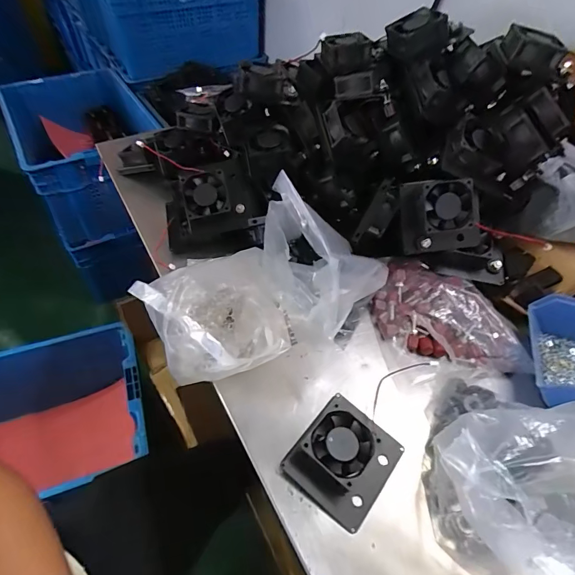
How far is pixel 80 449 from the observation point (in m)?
1.224

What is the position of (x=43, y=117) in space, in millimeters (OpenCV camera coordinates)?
(-1037, -721, 1636)

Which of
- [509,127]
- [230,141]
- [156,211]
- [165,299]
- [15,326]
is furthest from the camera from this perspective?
[15,326]

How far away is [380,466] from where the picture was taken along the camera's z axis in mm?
384

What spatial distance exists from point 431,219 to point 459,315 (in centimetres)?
12.4

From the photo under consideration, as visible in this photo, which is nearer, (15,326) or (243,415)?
(243,415)

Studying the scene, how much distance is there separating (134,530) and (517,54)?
821 millimetres

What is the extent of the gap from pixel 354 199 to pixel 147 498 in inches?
21.81

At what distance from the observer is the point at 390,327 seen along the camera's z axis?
0.481 metres

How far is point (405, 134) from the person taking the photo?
0.518m

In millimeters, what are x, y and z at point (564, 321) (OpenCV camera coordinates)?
(338, 41, 471)

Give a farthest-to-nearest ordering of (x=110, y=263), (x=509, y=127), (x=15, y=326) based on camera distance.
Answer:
(x=15, y=326)
(x=110, y=263)
(x=509, y=127)

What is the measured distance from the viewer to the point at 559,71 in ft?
1.507

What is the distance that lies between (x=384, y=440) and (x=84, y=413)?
115.0cm

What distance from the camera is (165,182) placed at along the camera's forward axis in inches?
25.73

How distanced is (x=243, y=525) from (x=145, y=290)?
77.8 cm

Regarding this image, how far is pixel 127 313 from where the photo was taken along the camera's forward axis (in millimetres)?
992

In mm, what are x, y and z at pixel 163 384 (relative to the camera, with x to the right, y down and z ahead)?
(-316, 247, 981)

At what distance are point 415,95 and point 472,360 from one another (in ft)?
1.118

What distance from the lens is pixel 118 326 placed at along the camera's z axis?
42.15 inches

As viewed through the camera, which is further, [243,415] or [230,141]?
[230,141]

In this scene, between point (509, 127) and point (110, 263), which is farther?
point (110, 263)

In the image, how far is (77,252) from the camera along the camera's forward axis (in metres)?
1.300
